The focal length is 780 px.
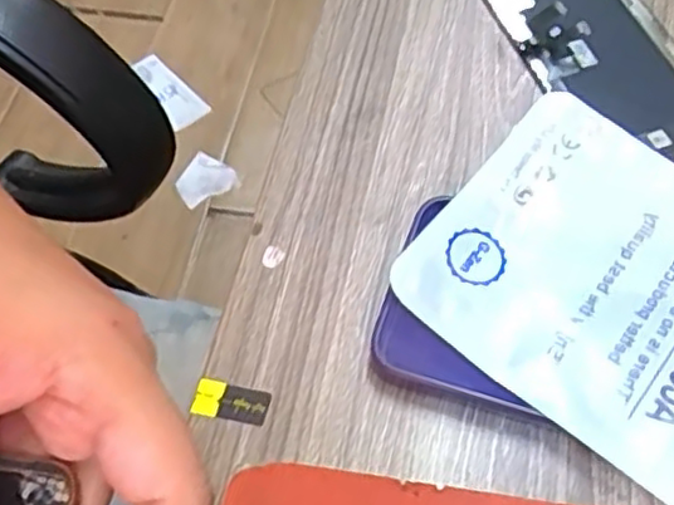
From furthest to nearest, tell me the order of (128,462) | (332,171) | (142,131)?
(142,131)
(332,171)
(128,462)

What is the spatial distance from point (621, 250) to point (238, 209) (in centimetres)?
95.5

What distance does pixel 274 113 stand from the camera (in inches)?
49.26

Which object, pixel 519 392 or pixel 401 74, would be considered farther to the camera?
pixel 401 74

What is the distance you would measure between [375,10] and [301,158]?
9.0 centimetres

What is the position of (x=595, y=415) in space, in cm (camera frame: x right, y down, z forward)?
(8.1, 5.1, 23.8)

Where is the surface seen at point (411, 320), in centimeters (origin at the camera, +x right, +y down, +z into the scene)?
(2.5, 2.2, 25.3)

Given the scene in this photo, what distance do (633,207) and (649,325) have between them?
46mm

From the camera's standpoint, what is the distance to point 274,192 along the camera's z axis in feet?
1.000

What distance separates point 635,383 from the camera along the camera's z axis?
24.2cm

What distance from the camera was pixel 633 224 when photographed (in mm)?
269

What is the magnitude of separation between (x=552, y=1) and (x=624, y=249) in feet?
0.427

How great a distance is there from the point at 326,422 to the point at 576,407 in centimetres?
8.0

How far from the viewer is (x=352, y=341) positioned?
27.0 cm

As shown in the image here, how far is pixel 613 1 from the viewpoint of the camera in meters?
0.339

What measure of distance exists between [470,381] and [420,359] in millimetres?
17

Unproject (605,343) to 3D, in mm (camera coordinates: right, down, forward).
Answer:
(89, 30, 250)

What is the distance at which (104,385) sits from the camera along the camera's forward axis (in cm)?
20.4

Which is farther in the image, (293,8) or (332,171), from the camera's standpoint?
(293,8)

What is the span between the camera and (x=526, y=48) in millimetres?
330

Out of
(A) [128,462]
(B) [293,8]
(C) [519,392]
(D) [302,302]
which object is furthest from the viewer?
(B) [293,8]

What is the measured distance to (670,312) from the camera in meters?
0.255
